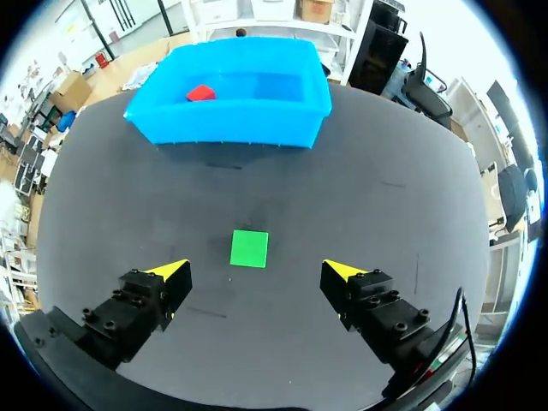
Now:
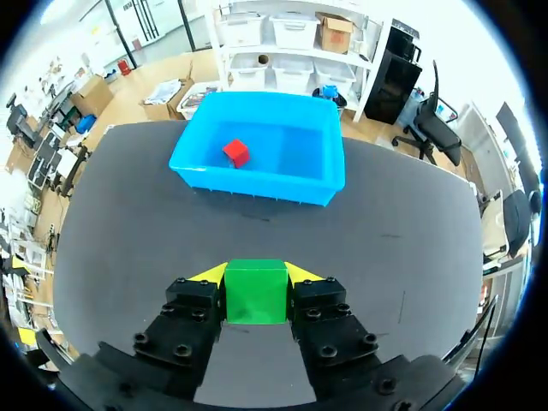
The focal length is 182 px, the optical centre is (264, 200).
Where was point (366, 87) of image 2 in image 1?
[349, 57]
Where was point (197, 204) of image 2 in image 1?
[159, 160]
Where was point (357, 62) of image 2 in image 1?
[340, 32]
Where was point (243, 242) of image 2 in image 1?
[211, 197]
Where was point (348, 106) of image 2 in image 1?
[331, 76]
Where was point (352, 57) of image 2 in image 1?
[334, 28]
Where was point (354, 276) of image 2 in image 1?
[356, 234]
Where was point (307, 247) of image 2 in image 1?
[293, 196]
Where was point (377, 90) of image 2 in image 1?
[361, 60]
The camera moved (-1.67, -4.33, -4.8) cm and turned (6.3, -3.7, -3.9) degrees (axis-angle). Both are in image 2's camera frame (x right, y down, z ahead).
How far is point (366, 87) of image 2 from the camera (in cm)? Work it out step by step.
Match in image 1: (349, 57)
Lens distortion: too large to triangulate
Depth by eye ≈ 97.1 cm
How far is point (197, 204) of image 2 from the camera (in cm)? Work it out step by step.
Match in image 1: (159, 160)
Lens distortion: too large to triangulate
Depth by eye ≈ 26.5 cm
